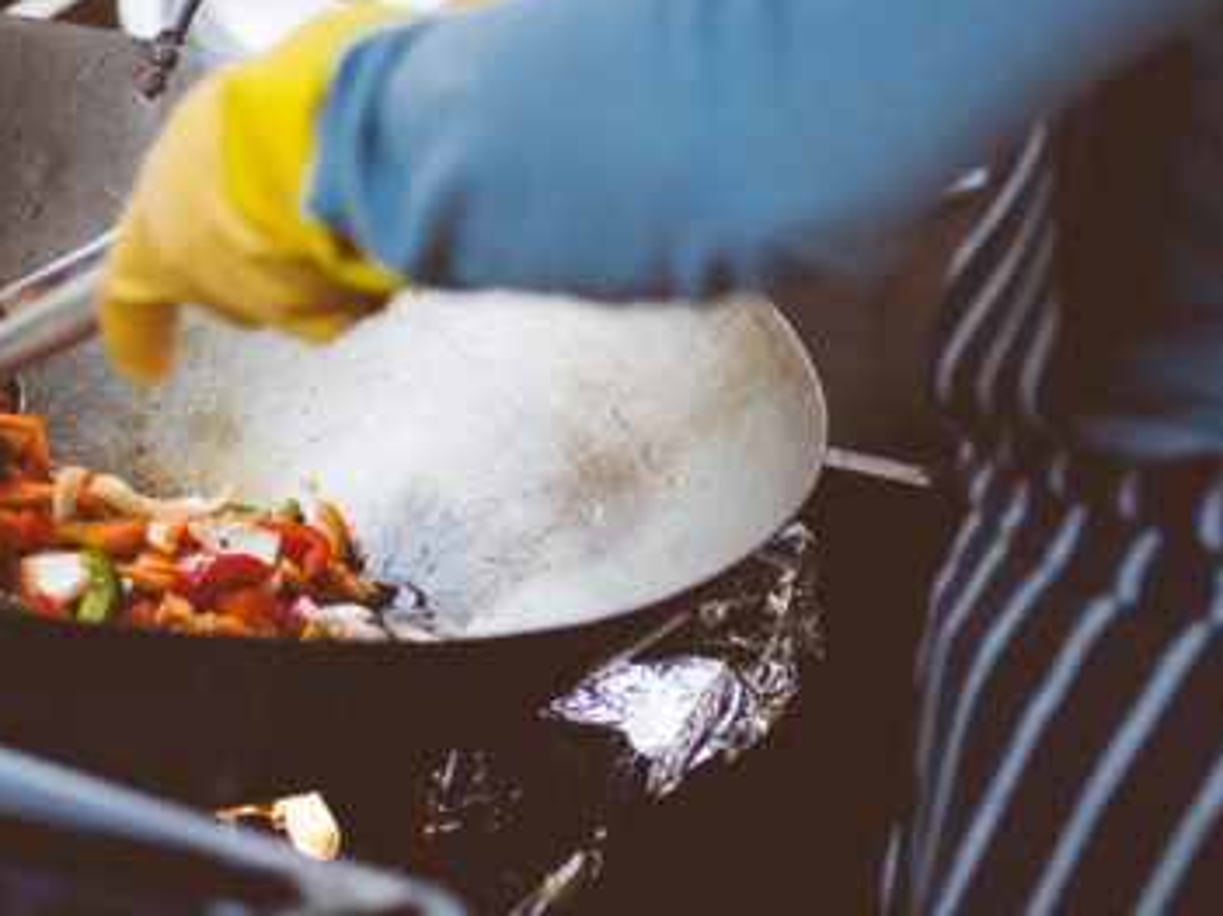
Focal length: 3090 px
Q: Checking: how far is the crumpled foil at pixel <625, 736> from the cooking utensil at pixel <19, 287> (cm)? A rough figure will do.
A: around 34 cm
